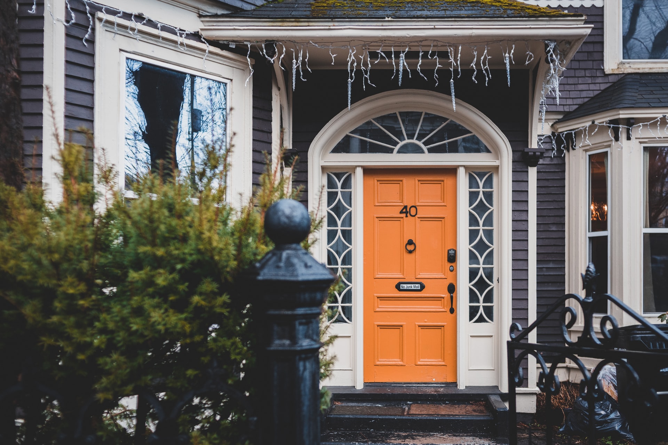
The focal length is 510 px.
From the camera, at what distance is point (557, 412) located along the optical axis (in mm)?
5363

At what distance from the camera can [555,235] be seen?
5926 millimetres

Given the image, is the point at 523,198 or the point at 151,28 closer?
the point at 151,28

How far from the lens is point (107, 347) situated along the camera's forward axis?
5.54 feet

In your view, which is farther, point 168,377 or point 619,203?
point 619,203

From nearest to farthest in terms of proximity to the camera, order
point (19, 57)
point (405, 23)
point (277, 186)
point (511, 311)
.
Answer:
point (277, 186) → point (19, 57) → point (405, 23) → point (511, 311)

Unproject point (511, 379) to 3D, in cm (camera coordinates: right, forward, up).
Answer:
(88, 251, -78)

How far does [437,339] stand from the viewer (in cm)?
544

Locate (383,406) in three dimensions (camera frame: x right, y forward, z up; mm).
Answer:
(494, 5070, -1844)

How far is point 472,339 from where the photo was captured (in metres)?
5.41

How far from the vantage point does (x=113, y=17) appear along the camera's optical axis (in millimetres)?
3848

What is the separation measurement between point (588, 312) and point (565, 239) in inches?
166

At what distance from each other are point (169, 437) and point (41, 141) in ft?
9.17

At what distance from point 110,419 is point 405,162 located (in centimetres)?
413

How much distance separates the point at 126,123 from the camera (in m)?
3.96

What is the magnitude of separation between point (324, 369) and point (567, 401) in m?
4.56

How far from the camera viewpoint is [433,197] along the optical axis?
550 cm

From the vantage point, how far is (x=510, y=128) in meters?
5.41

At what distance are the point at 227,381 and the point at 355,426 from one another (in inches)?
135

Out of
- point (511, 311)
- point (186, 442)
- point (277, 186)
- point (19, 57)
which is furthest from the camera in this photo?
point (511, 311)

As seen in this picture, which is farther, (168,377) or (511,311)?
(511,311)

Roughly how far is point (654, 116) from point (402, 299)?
10.7 feet

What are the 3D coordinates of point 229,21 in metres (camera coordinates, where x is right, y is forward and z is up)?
(-0.89, 4.29, 1.71)
